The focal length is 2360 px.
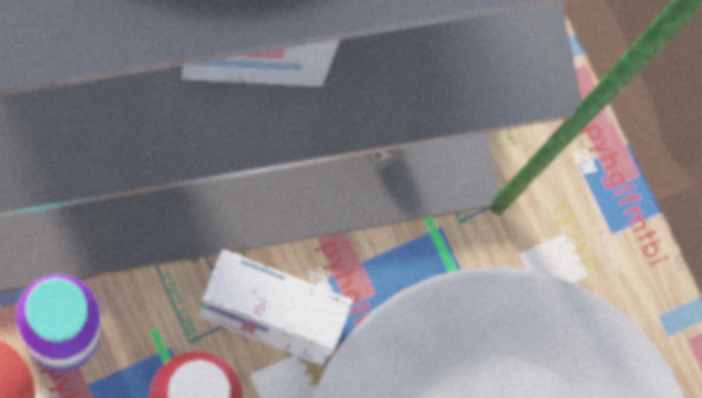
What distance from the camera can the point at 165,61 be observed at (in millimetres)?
816

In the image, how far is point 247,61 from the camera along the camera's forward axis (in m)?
1.03

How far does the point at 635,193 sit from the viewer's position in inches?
52.82

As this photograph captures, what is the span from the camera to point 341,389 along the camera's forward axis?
128.7 cm

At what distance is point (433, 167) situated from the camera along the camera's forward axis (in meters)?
1.32

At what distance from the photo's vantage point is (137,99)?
1063 millimetres

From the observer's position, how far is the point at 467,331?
51.55 inches

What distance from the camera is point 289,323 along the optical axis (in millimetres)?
1228
